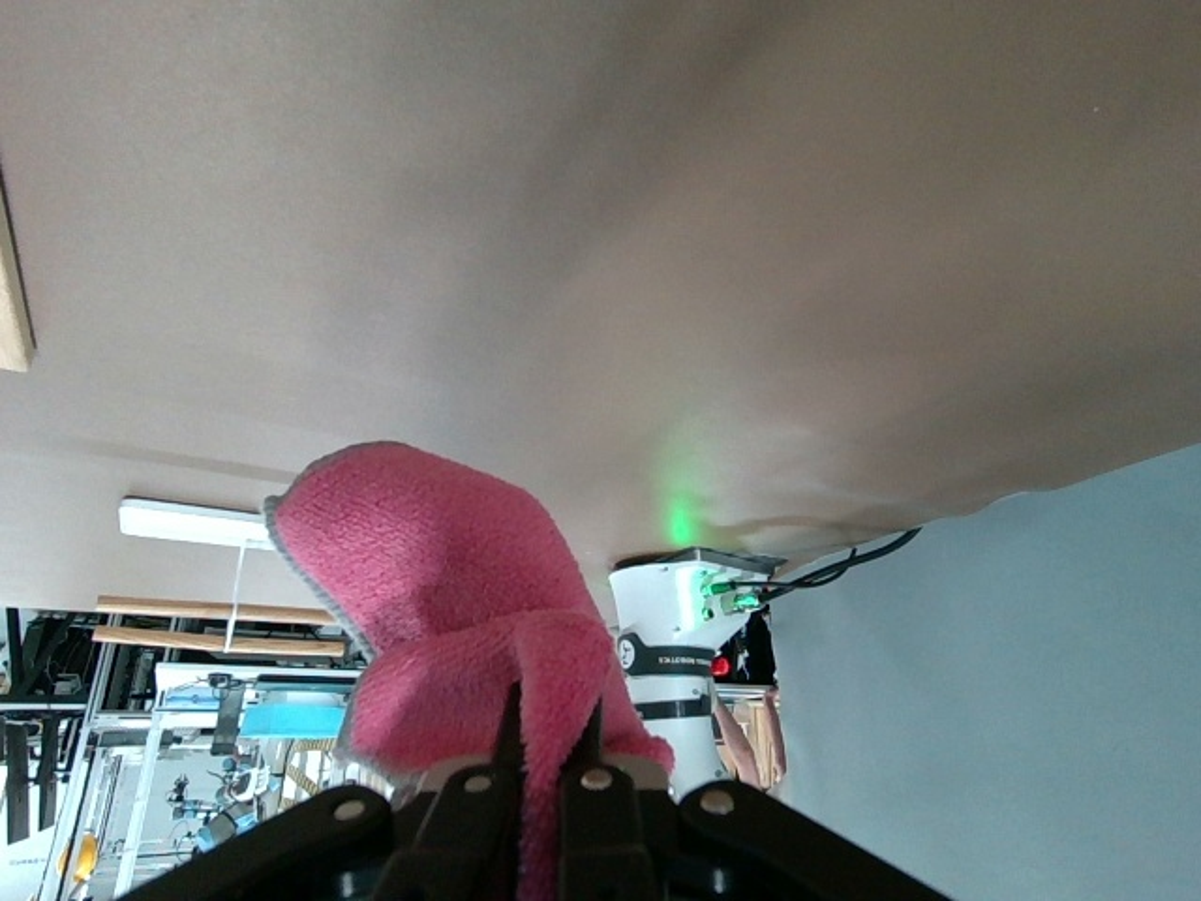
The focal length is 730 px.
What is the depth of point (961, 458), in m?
0.660
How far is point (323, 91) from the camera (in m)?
0.283
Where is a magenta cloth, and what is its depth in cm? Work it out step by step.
Location: (440, 562)
Edge pixels: (350, 721), (592, 601)
Span in pixels = sqrt((592 - 350)^2 + (721 - 601)^2) = 270 px
True span: about 6.2 cm
Depth = focal length * true span / span in pixels = 730 * 6.2 / 270 = 16.8 cm
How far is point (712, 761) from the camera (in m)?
0.900
